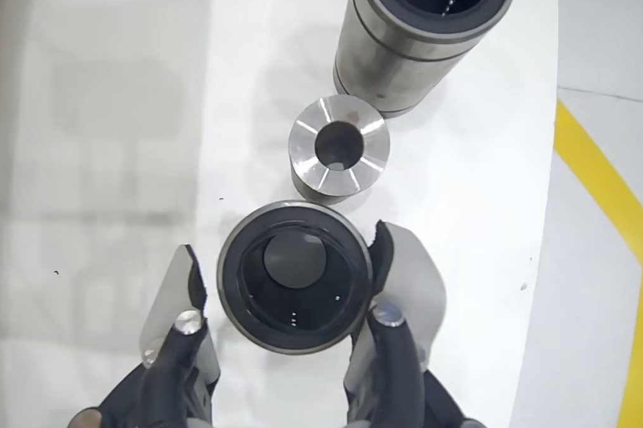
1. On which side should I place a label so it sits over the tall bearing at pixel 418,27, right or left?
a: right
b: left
a
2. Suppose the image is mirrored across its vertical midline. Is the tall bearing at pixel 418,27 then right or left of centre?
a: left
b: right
a
